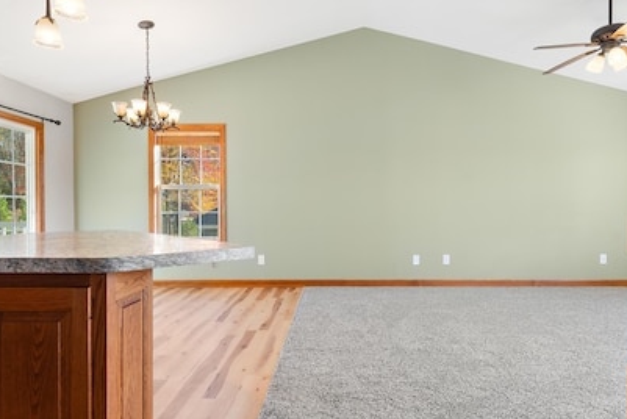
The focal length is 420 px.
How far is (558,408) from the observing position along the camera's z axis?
6.66 feet

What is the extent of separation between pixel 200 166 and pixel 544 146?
4.44 m

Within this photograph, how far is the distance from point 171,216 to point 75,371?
453 centimetres

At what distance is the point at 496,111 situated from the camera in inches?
210

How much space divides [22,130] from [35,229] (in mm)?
1114

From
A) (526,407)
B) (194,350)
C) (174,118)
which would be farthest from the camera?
(174,118)

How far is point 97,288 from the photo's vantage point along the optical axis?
3.87 feet

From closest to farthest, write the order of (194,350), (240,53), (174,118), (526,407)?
1. (526,407)
2. (194,350)
3. (174,118)
4. (240,53)

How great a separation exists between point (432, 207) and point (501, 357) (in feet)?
9.17

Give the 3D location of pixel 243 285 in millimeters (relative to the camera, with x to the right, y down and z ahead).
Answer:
(-882, 958, 5386)

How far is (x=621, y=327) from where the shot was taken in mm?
3409

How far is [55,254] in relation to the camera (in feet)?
3.96

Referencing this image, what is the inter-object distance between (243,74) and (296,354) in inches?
149

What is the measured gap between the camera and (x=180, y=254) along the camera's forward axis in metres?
1.17

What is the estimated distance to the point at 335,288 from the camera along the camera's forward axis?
17.2 ft

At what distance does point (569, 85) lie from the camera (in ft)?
17.3

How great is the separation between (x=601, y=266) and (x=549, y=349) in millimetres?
3126

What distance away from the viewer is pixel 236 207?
5.43 metres

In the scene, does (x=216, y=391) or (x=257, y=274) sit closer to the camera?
(x=216, y=391)

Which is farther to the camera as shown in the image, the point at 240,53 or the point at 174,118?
the point at 240,53

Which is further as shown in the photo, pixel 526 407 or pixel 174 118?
pixel 174 118

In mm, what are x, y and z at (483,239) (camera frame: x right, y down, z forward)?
(2199, 389, 5338)

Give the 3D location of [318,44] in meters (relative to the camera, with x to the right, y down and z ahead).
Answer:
(0.07, -2.12, 5.41)
